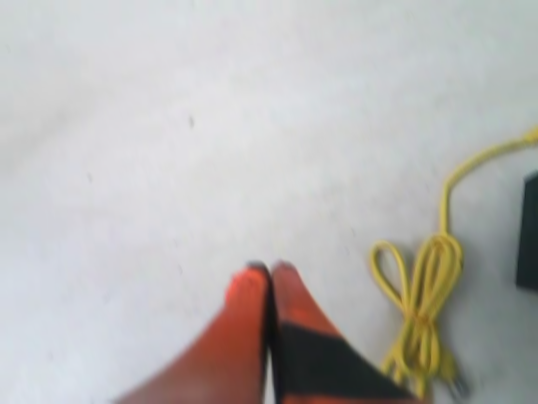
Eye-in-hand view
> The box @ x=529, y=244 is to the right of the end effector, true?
Yes.
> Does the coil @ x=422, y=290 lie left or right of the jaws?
Hmm, right.
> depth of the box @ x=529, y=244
It's roughly 28.0 centimetres from the lens.
